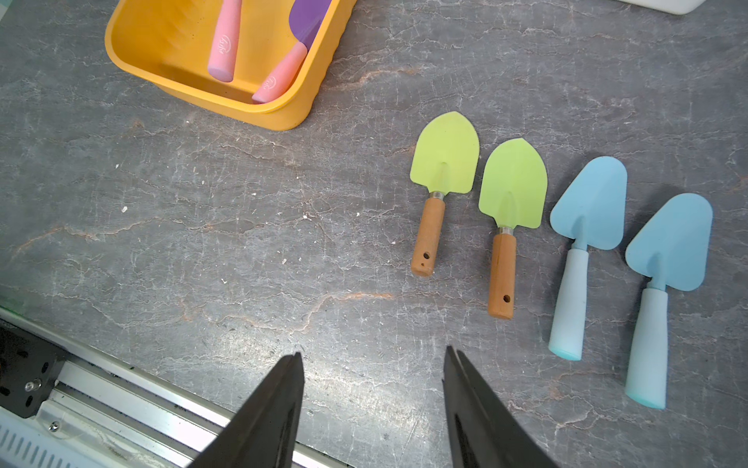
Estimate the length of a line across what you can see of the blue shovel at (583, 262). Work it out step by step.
True size ≈ 19.3 cm
Edge pixels: (577, 359), (591, 160)
Apparent size = √((591 - 577)² + (359 - 160)²) = 199 px
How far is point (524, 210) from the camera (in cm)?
29.7
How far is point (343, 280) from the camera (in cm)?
30.3
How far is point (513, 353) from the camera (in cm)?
27.7
